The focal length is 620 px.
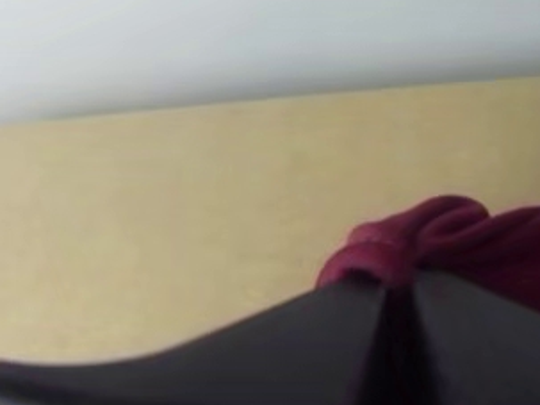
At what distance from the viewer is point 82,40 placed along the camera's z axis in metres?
0.546

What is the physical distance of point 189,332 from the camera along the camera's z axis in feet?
0.983

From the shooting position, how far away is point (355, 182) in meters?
0.353

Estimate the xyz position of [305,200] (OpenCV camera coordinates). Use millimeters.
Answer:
(20, -1, 351)

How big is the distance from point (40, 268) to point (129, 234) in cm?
6.0

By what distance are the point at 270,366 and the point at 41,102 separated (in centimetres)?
60.6

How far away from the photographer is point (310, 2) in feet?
1.617

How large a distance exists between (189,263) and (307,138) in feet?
0.378

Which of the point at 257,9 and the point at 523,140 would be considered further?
the point at 257,9

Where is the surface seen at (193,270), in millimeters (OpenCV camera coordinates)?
(-42, 37, 329)

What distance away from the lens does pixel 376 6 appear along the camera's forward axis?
1.596 ft

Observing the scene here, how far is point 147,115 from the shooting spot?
1.450ft

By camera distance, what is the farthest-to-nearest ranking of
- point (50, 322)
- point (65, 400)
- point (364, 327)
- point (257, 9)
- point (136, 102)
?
point (136, 102) → point (257, 9) → point (50, 322) → point (364, 327) → point (65, 400)

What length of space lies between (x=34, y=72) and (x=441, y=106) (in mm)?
405

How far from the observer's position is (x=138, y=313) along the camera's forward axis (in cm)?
31.4

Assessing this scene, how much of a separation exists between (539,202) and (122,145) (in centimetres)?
27.4

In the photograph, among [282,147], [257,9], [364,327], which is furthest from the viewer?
[257,9]

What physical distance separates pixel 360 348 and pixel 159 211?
31.2 cm

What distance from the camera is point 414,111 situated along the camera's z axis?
0.389 meters

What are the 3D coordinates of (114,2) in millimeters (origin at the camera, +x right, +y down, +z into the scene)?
(-143, -171, 515)

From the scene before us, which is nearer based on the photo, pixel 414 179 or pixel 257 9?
pixel 414 179

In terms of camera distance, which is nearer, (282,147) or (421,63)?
(282,147)

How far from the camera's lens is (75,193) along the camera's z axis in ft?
1.292
